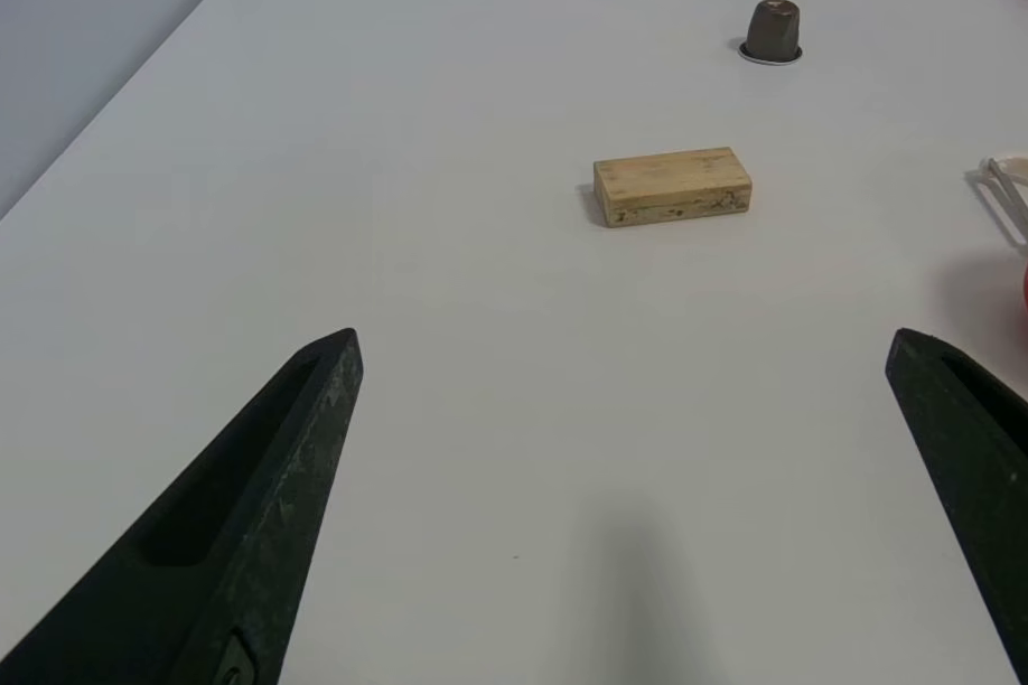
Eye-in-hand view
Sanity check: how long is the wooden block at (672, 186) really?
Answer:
0.062 m.
